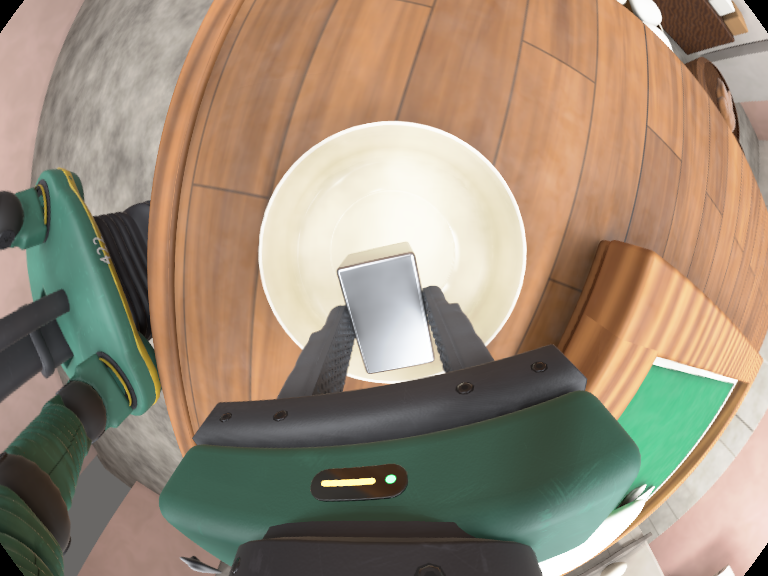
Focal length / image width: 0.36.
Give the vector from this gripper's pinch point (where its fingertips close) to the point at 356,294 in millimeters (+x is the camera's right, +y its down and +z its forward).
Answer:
(-20, -12, -12)

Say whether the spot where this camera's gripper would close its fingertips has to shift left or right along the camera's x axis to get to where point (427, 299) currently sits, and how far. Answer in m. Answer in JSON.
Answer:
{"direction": "right", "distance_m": 0.022}

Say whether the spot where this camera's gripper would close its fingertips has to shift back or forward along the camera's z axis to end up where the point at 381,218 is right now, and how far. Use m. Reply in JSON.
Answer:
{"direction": "forward", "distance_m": 0.108}

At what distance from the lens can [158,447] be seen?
1772mm

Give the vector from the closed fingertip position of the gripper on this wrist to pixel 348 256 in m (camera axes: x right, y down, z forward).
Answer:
(-0.029, -0.039, 0.017)

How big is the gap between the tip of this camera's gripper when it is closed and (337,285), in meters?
0.143

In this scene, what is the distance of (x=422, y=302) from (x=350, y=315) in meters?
0.047

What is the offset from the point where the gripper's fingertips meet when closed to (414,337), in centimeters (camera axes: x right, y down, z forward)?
(1.7, 1.6, -0.4)

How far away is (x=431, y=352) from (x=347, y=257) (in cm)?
9.0

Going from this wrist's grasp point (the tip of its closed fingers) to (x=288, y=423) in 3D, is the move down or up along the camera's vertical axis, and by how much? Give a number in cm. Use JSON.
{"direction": "down", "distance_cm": 2.0}

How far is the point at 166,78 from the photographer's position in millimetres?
877

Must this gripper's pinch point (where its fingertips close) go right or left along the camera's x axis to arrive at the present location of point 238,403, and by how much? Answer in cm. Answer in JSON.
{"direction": "left", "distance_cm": 5.0}

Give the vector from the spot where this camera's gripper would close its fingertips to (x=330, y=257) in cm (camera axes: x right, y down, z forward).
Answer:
(-6.3, -5.1, 12.2)

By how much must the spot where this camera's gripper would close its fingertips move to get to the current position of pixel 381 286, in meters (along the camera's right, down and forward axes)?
(-0.004, -0.017, -0.014)

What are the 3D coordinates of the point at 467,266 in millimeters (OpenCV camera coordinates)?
(93, -24, 300)

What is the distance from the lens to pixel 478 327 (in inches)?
11.31

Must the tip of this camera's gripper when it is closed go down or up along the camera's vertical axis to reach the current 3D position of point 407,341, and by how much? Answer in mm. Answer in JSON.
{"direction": "down", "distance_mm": 19}

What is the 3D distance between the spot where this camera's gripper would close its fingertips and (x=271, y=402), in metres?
0.117

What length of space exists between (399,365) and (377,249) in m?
0.084

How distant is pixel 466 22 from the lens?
0.716ft
